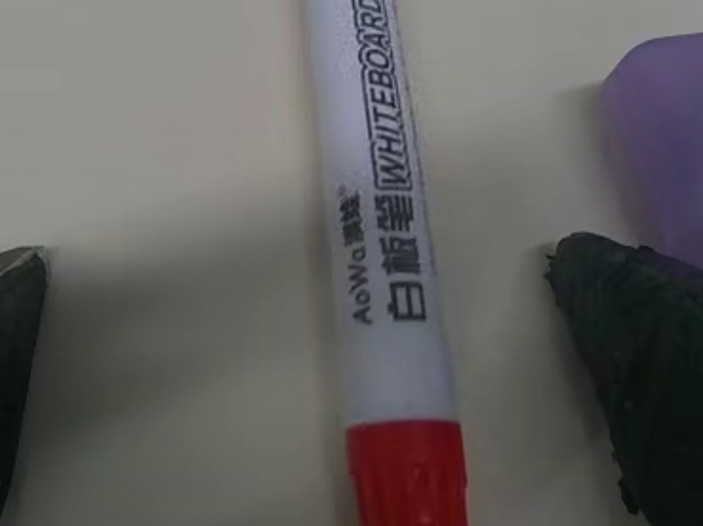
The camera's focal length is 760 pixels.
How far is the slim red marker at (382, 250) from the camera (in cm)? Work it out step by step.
Real size ≈ 1.2 cm
Edges: (332, 256), (429, 246)
Size in pixels = √((429 − 332)² + (256 − 246)²) = 98 px
Distance from the camera = focal length × real size / size in pixels = 760 × 1.2 / 98 = 9.3 cm
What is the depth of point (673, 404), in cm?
7.3
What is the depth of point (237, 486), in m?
0.098
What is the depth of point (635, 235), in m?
0.113
